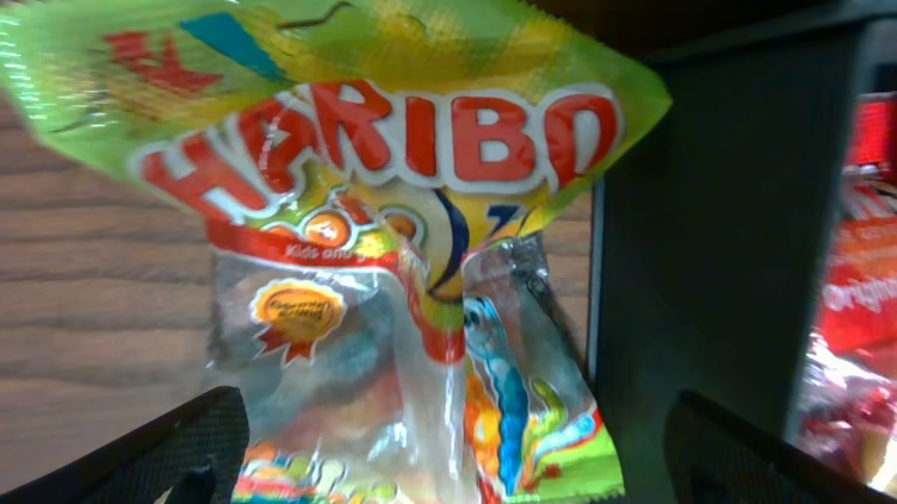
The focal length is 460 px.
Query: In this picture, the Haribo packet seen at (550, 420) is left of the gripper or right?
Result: right
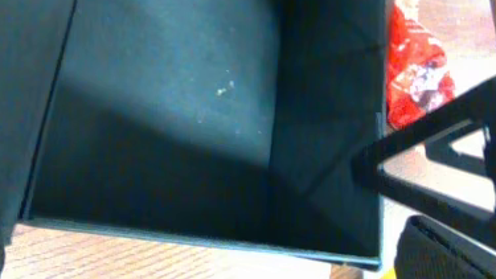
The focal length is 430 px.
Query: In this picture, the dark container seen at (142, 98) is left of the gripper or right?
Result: left
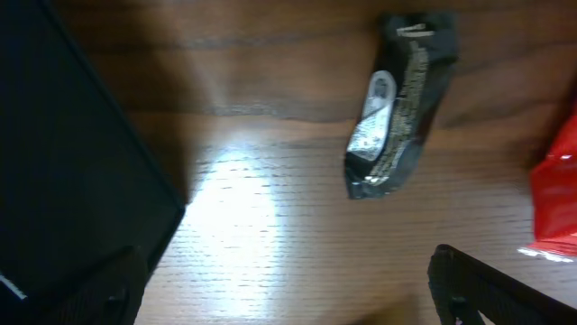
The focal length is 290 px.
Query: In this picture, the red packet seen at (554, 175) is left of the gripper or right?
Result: right
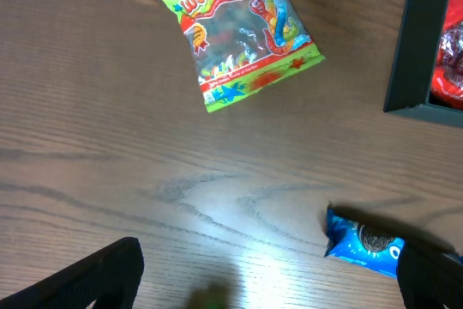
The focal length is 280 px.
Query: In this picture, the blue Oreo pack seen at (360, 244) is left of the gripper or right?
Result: right
